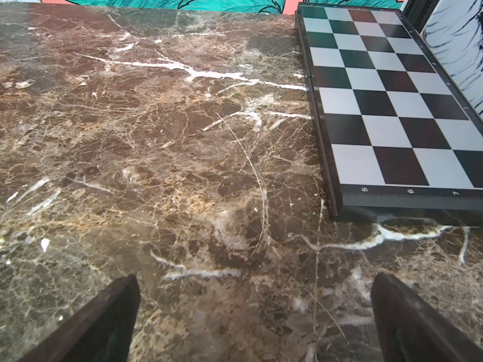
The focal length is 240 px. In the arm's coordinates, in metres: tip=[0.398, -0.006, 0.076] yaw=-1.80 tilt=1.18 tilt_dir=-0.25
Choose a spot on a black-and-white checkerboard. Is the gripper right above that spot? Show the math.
Black-and-white checkerboard: pixel (394, 105)
Going straight down, the gripper lands at: (245, 317)
Error right in the image ≈ 0.120 m
Error up in the image ≈ 0.137 m
Image right, in the arm's axes = (cos(yaw), sin(yaw)) = (cos(-1.80), sin(-1.80)) = (-0.227, -0.974)
Image up, in the arm's axes = (-sin(yaw), cos(yaw)) = (0.974, -0.227)
Move = error right × image right + error up × image up = 0.120 × (-0.227, -0.974) + 0.137 × (0.974, -0.227) = (0.106, -0.148) m
Goal = tip + move = (0.398, -0.006) + (0.106, -0.148) = (0.504, -0.154) m
Distance to move = √(0.106² + (-0.148)²) = 0.182 m
Lined up (within 0.02 m)? 0.182 ≥ 0.02, so no
